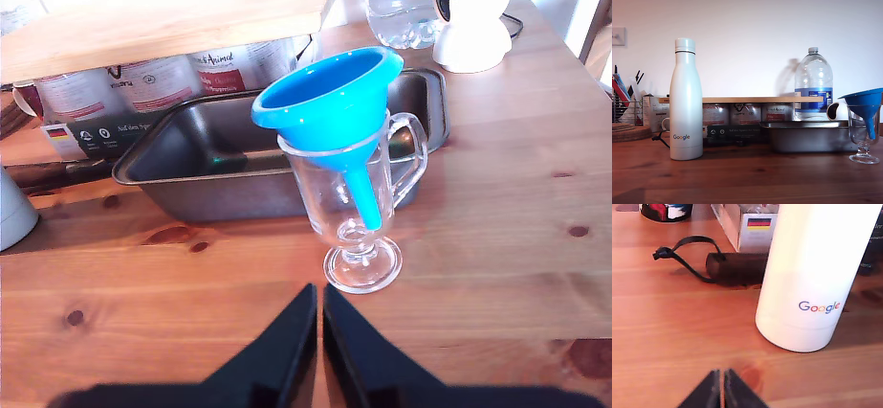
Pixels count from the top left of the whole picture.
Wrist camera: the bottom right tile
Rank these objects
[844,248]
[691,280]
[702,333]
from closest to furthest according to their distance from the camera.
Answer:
[844,248] → [702,333] → [691,280]

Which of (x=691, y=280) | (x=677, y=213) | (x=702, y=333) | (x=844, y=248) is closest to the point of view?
(x=844, y=248)

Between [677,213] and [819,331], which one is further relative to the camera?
[677,213]

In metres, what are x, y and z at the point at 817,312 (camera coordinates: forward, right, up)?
(0.322, 0.055, -0.005)

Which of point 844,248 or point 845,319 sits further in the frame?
point 845,319

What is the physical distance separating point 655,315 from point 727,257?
9.9 centimetres

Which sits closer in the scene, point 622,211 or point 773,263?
point 773,263

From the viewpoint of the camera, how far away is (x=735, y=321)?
1.223 ft

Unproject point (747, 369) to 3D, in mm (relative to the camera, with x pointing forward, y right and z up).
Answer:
(327, 0, -51)

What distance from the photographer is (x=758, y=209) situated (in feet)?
1.473

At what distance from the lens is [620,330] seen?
1.106 feet

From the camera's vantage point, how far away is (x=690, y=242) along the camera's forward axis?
1.537 ft

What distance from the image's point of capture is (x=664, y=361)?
318 mm

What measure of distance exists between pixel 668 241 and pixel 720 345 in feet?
0.610

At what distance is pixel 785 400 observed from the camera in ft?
1.005

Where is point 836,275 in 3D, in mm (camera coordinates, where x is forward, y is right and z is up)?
(302, 66, 23)

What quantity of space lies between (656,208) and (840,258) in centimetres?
28.8

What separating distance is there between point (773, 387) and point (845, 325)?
117mm

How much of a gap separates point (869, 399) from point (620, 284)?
0.825ft

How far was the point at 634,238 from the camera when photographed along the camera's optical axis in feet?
1.529

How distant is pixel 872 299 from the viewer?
0.437m

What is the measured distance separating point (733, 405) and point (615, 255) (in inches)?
14.44

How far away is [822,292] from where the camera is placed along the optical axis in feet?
1.016
